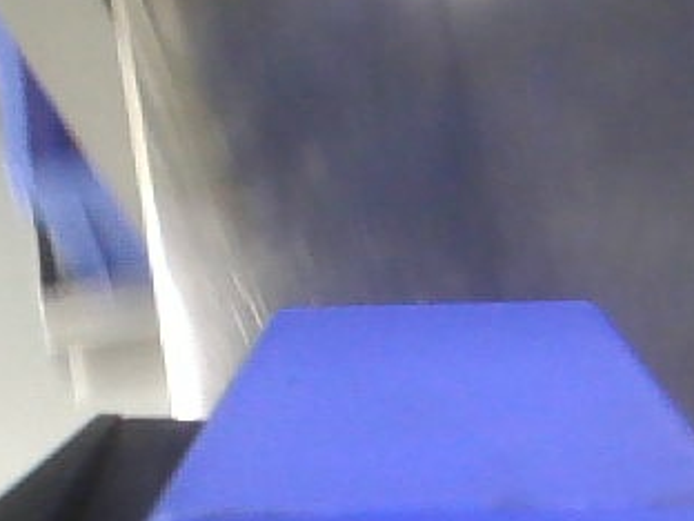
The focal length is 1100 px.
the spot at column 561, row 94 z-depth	406 mm.
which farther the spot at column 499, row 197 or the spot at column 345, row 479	The spot at column 499, row 197.
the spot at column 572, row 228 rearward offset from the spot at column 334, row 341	264 mm.
